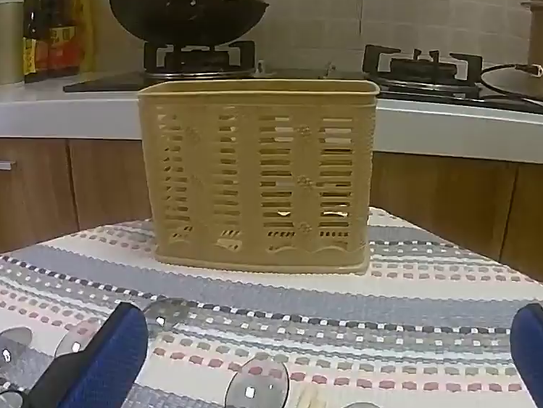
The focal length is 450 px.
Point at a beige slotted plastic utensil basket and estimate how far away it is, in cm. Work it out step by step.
Pixel: (256, 170)
Opposite edges: (146, 174), (370, 176)
Apparent size = √((370 − 146)² + (176 − 174)²) = 224 px
Real size ≈ 18.0 cm
Depth = focal length × real size ÷ apparent size = 450 × 18.0 ÷ 224 = 36.2 cm
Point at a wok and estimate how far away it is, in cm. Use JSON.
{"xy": [183, 12], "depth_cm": 65.8}
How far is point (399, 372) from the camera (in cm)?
25.1
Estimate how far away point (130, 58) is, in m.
1.054
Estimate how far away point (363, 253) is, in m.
0.366
